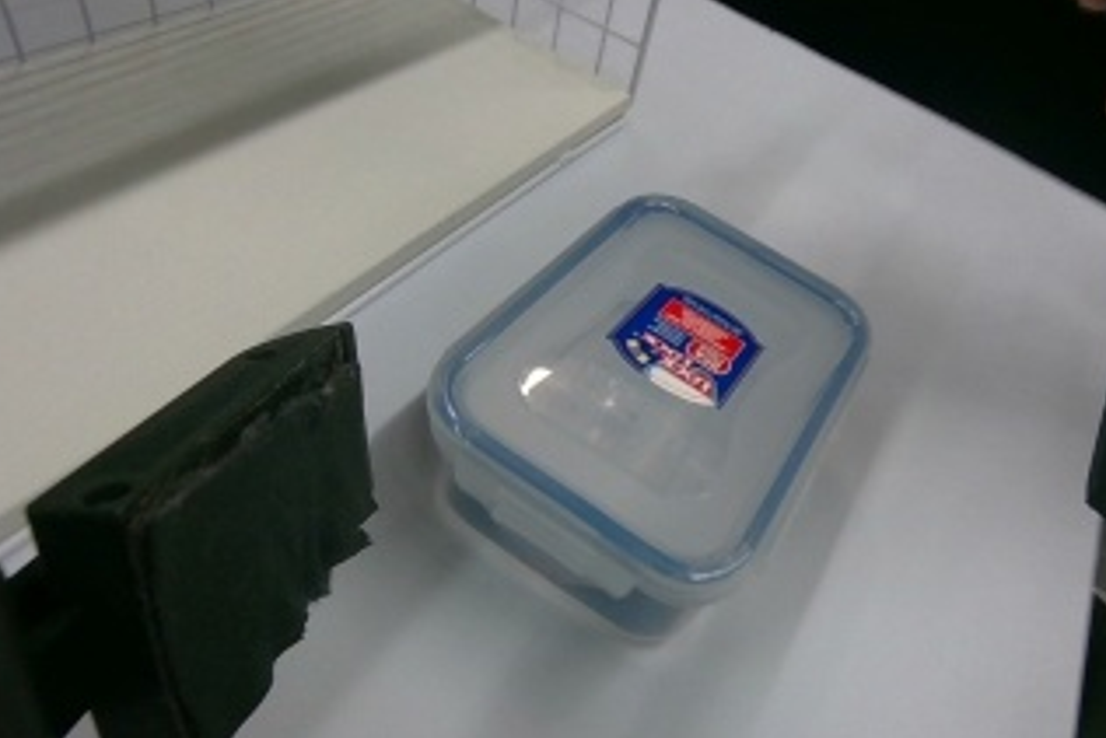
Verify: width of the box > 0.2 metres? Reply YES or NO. NO
